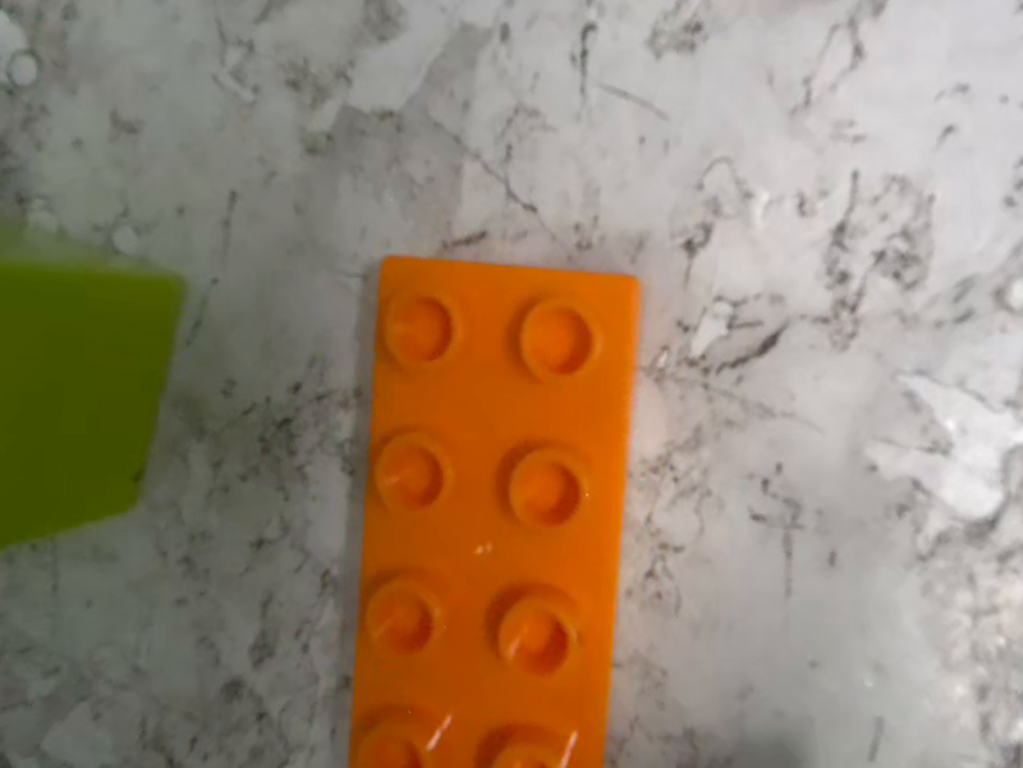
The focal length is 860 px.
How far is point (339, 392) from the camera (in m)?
0.108
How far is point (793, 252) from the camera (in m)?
0.101
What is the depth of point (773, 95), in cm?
10.0
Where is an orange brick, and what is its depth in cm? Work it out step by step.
Pixel: (507, 350)
Endpoints: (363, 537), (618, 558)
Size in pixels = √((618 - 363)² + (558 - 537)²) = 256 px
Physical size ≈ 3.0 cm
Depth = focal length · physical size / size in pixels = 860 · 3.0 / 256 = 10.1 cm
